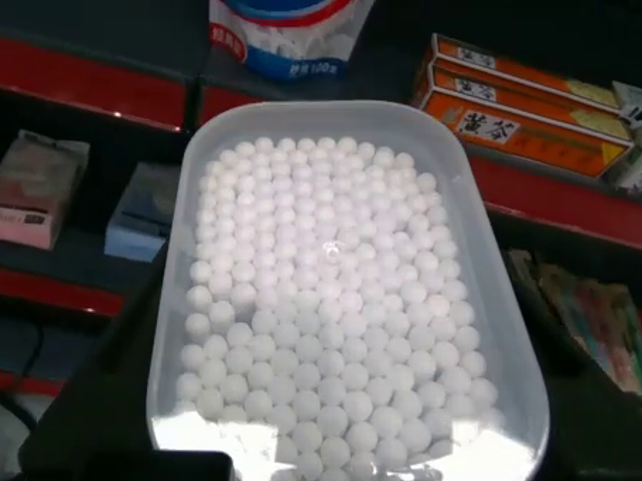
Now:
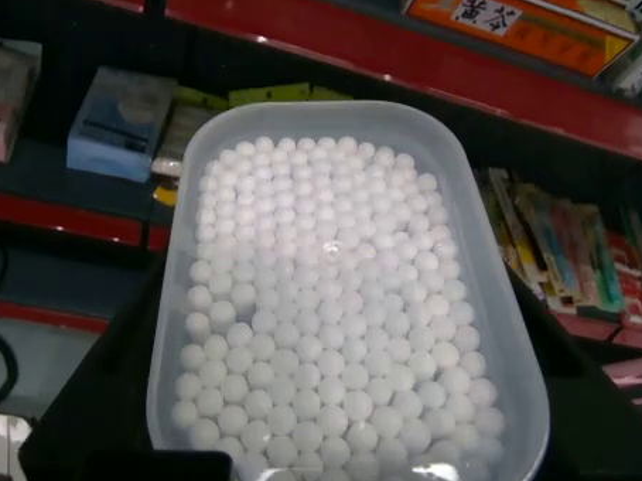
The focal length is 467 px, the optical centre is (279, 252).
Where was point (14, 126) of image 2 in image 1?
[60, 217]
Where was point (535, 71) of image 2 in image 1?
[537, 174]
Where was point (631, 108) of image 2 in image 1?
[637, 204]
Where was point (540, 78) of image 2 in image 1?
[544, 180]
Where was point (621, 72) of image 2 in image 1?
[622, 174]
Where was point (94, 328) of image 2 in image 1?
hidden
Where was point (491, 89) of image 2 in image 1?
[497, 191]
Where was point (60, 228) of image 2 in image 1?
[90, 310]
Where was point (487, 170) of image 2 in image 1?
[508, 252]
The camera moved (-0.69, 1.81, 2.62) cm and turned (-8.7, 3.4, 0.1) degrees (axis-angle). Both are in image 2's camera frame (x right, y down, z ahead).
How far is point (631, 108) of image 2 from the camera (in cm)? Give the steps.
Match in image 1: (637, 204)
Lens distortion: too large to triangulate
Depth ≈ 40.8 cm
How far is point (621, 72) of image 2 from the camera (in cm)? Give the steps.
Match in image 1: (622, 174)
Lens distortion: too large to triangulate
Depth ≈ 39.4 cm
